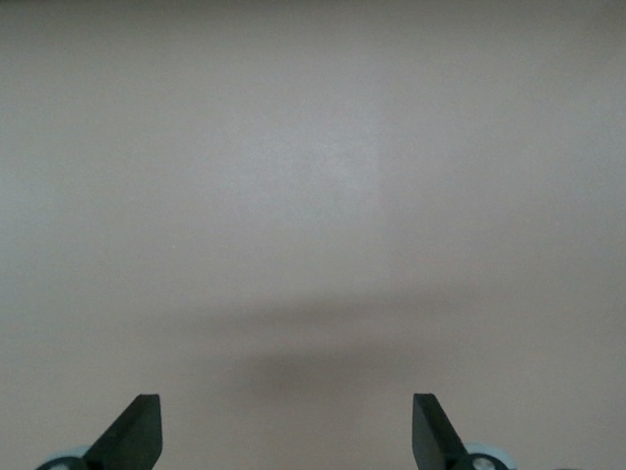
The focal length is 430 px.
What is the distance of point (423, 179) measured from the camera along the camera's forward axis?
53.1 centimetres

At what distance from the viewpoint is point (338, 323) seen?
544mm

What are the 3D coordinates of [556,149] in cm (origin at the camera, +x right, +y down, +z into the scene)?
(30.1, -10.5, 52.5)

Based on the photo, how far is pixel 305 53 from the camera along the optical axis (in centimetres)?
52.6

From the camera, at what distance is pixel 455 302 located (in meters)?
0.539

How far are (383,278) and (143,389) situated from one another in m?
0.344

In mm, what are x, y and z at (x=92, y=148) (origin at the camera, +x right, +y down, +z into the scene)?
(-275, -108, 535)

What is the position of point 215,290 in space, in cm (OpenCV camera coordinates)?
(-12.4, 7.0, 54.2)

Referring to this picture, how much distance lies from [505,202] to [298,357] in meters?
0.326

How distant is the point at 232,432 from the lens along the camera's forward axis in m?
0.554

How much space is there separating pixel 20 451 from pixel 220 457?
10.44 inches

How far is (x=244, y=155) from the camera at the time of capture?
1.749 feet

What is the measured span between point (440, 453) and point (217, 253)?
1.492 ft

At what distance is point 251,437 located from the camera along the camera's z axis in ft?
1.816

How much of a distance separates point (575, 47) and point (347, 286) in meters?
0.403

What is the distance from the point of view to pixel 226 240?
0.539m

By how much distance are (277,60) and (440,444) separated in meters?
0.499

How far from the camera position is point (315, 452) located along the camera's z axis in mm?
553
